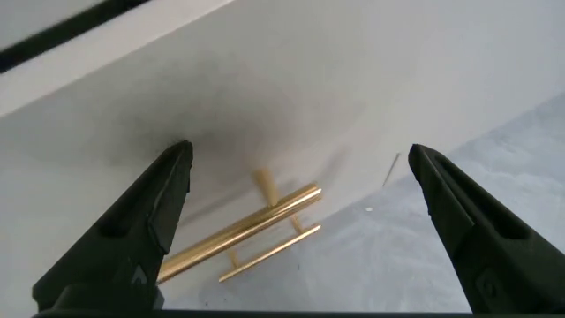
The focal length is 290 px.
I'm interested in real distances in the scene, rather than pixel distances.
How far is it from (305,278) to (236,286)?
149mm

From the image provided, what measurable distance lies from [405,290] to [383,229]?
11.6cm

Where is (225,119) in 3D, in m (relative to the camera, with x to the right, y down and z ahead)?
(-0.027, -0.019, 0.139)

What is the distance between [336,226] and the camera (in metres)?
0.595

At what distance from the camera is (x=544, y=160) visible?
1.887 feet

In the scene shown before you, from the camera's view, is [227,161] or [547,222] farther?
[547,222]

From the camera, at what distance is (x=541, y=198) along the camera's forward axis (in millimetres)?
549

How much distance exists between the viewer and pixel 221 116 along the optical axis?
135mm

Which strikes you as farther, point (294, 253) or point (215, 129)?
point (294, 253)

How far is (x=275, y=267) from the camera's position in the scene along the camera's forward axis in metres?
0.596

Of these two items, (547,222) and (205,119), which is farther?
(547,222)

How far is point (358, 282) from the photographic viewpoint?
1.817ft

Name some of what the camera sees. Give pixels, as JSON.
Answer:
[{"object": "gold bar", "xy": [243, 231]}]

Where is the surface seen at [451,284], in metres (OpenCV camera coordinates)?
(0.315, 0.231, 0.524)

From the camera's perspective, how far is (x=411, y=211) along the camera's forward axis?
0.581m

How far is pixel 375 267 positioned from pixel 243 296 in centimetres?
27.6

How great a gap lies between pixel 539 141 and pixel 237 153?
70.9 cm

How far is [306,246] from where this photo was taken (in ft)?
1.952
